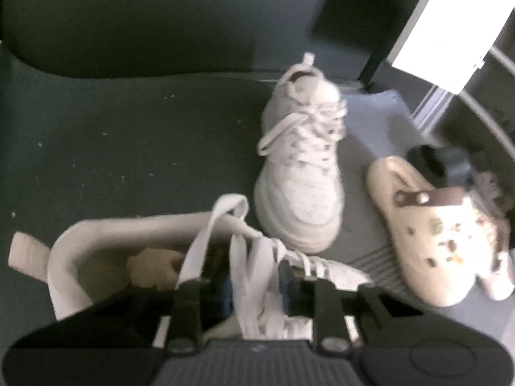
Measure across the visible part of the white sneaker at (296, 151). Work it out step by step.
Real size ≈ 9.4 cm
Opposite edges: (257, 150), (336, 154)
Size in pixels = √((336 − 257)² + (154 − 150)²) = 79 px
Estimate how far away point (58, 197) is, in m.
0.234
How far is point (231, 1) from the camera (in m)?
0.358
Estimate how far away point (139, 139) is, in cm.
31.7
